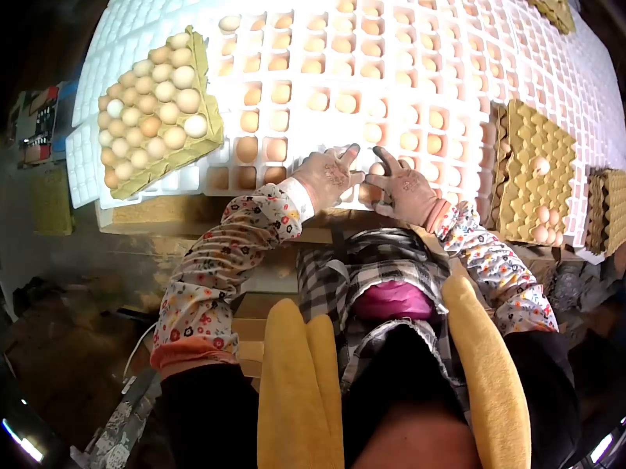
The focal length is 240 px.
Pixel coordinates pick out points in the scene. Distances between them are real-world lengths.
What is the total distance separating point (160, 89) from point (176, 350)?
407 mm

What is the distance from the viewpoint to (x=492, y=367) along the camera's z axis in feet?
0.43

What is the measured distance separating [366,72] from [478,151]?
290 millimetres

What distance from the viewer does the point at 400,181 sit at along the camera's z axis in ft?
1.14

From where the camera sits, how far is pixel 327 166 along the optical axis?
0.35 m

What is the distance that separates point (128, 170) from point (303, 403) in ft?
1.53

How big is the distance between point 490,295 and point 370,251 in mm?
218

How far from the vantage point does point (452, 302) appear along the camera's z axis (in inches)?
8.72

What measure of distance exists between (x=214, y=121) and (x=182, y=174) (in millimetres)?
136

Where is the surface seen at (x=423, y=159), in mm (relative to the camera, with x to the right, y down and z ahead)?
(219, -152, 429)

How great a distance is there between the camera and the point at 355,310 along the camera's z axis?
0.26 m

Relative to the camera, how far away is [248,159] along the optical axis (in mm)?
428

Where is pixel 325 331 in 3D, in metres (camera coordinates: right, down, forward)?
(0.011, 0.094, 0.218)

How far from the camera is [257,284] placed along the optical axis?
134.4 centimetres

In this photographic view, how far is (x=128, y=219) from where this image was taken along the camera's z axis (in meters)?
0.61

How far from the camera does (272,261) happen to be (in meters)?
1.55

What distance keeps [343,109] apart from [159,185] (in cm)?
41.9

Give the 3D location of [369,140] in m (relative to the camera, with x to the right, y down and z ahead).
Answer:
(0.112, -0.190, 0.451)
